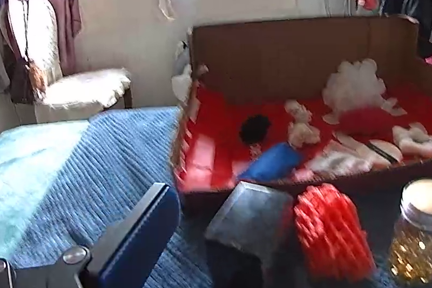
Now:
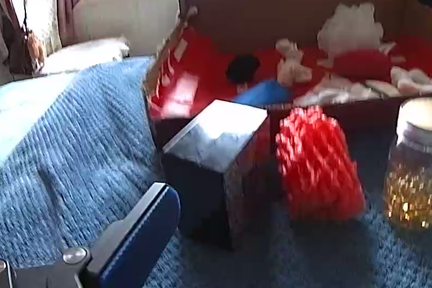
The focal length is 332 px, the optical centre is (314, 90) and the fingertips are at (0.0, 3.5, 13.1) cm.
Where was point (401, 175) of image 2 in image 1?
[404, 242]
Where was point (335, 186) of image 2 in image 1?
[351, 257]
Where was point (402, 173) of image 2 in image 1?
[405, 240]
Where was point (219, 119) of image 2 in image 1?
[249, 204]
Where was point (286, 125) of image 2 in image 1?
[305, 202]
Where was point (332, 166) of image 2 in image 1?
[347, 240]
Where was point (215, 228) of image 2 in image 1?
out of view
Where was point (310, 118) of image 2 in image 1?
[327, 196]
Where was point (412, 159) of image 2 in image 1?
[413, 229]
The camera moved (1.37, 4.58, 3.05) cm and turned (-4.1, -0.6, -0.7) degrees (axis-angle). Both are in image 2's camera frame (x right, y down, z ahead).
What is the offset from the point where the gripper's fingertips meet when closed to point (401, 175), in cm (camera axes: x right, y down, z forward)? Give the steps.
Same point in image 1: (404, 242)
Lens distortion: too large to triangulate
Estimated depth ≈ 19.6 cm
Right of the camera ≈ 5.4 cm
Down from the camera ≈ 5.3 cm
From the fingertips = (right, down, depth) - fingertips = (5.4, 5.3, 19.6) - (0.0, 3.5, 13.1) = (5.4, 1.8, 6.5) cm
If I closed now, would that point be between the fingertips? no
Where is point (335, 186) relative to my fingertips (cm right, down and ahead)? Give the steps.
Same point in image 1: (351, 257)
Lens distortion: too large to triangulate
Estimated depth ≈ 18.5 cm
Right of the camera ≈ 1.2 cm
Down from the camera ≈ 5.5 cm
From the fingertips = (right, down, depth) - fingertips = (1.2, 5.5, 18.5) - (0.0, 3.5, 13.1) = (1.2, 2.0, 5.4) cm
If I closed now, would that point be between the fingertips? no
